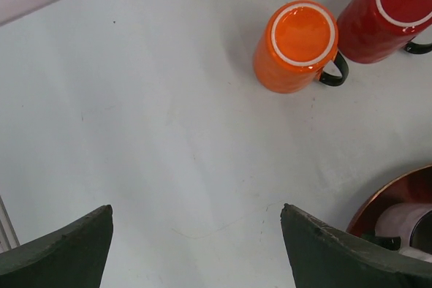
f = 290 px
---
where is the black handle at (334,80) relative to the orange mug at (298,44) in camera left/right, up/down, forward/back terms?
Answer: Right 2.6 inches, then down 0.9 inches, then forward 2.2 inches
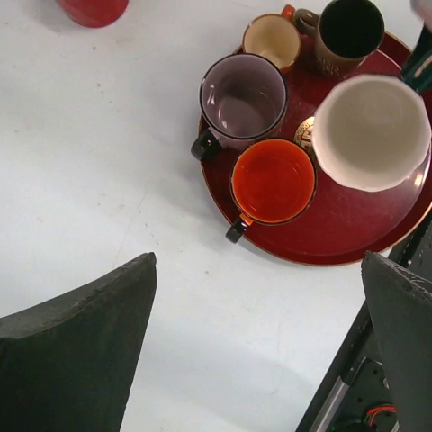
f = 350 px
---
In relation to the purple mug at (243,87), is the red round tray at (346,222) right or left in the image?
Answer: Right
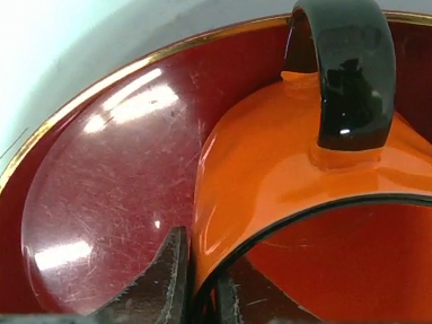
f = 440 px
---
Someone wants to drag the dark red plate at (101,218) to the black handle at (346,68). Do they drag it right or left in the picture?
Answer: Right
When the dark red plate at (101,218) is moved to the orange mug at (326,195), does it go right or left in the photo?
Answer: Right
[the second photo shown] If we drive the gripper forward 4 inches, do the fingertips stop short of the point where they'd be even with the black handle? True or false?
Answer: True
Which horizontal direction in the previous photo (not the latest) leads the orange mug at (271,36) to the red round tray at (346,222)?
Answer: Right
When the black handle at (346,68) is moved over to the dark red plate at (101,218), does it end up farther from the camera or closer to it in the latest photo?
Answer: Farther
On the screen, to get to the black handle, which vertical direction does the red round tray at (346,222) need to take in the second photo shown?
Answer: Up
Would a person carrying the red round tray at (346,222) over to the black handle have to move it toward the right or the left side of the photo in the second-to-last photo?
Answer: Left
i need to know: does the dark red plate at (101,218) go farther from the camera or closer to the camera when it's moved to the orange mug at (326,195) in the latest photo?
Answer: Closer
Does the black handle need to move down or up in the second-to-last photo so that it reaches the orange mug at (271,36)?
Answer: Up
